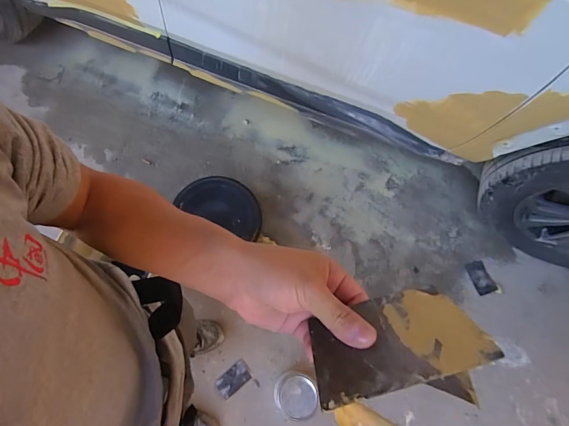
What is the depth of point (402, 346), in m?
0.256
